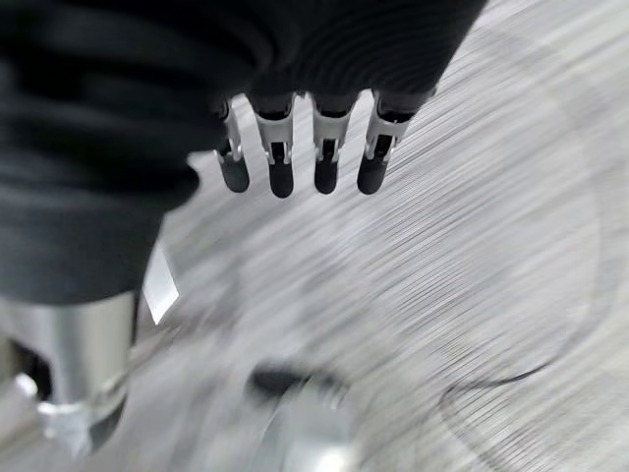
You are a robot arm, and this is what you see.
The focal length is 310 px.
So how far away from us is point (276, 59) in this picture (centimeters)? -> 6.3
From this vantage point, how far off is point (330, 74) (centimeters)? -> 7.3
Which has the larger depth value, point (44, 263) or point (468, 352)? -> point (468, 352)
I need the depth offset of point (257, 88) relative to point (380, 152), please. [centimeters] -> -7.2
